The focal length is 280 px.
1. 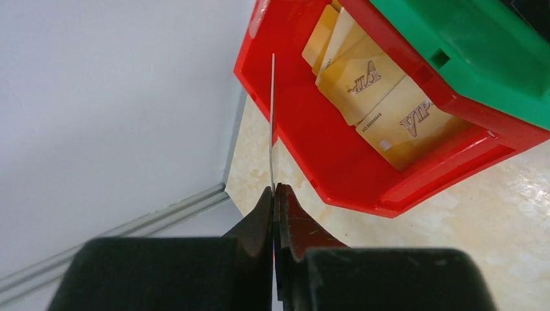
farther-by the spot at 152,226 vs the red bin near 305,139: 280 millimetres.
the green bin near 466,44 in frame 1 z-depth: 121 millimetres.
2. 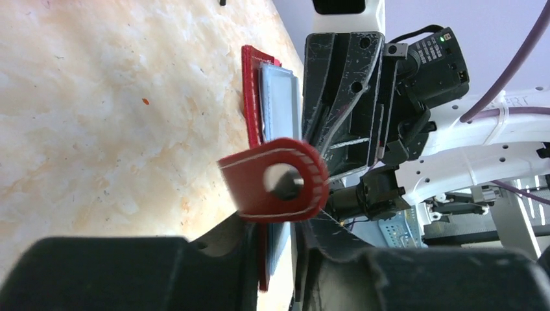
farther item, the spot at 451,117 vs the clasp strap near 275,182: The spot at 451,117.
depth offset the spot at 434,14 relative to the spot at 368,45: 401 millimetres.
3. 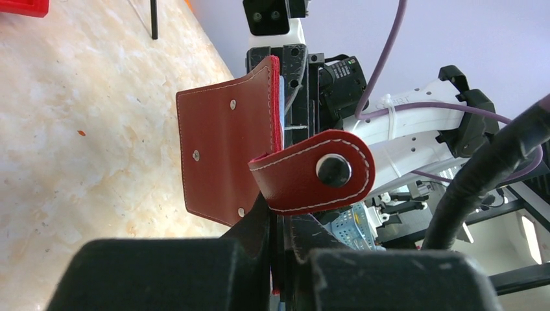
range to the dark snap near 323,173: 87 millimetres.
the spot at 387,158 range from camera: 474 millimetres.
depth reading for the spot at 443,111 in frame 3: 386 millimetres.
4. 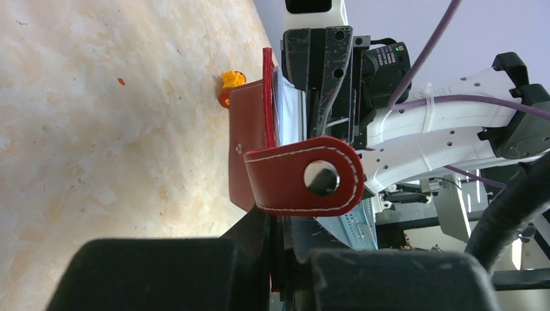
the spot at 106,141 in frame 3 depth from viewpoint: 288 millimetres.
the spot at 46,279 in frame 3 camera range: 195 millimetres.
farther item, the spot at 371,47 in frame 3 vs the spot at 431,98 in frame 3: The spot at 371,47 in frame 3.
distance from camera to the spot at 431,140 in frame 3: 444 millimetres.
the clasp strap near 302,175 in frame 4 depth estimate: 80 millimetres.
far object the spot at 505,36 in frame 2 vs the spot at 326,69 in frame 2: The spot at 505,36 in frame 2.
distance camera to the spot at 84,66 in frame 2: 219 millimetres.
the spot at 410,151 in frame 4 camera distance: 458 millimetres.
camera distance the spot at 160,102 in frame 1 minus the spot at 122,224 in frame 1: -149 millimetres.
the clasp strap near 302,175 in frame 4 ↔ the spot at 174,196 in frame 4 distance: 218 millimetres.
